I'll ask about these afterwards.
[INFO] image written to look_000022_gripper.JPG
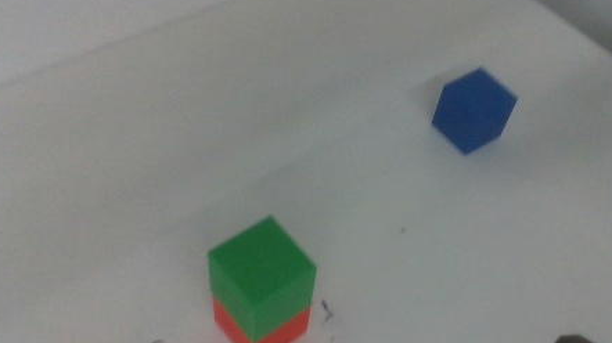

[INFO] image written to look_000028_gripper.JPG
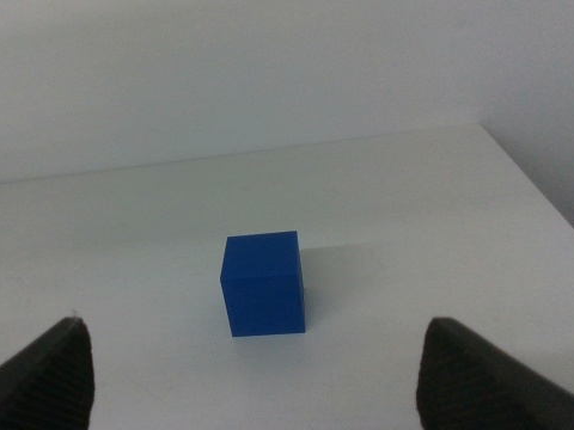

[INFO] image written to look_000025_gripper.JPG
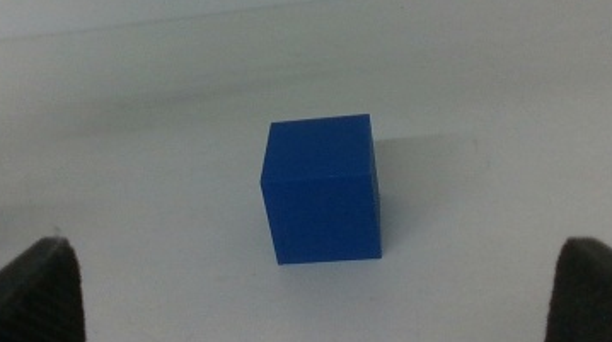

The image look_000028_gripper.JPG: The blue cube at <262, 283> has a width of 5 cm.
